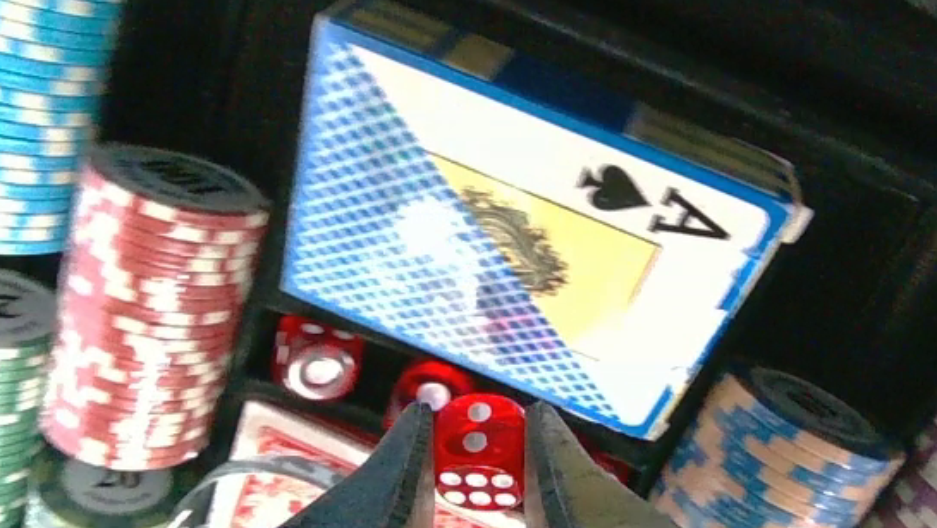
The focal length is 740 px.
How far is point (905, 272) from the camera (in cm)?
15.2
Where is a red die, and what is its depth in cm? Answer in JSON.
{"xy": [317, 351], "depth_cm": 17.5}
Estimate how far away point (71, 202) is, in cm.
16.6
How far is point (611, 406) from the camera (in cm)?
16.4
